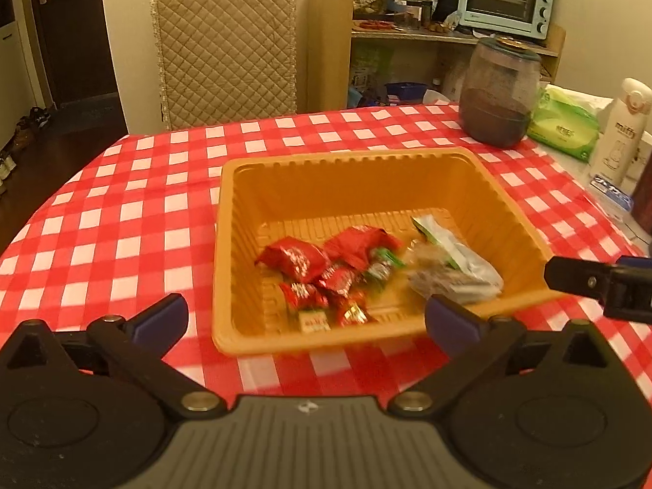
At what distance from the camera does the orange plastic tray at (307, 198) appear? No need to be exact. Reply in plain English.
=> It's 38 cm away.
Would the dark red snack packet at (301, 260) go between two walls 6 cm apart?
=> yes
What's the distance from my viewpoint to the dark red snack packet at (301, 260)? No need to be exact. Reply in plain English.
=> Around 30 cm.
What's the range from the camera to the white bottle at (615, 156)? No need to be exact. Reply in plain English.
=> Estimated at 42 cm.
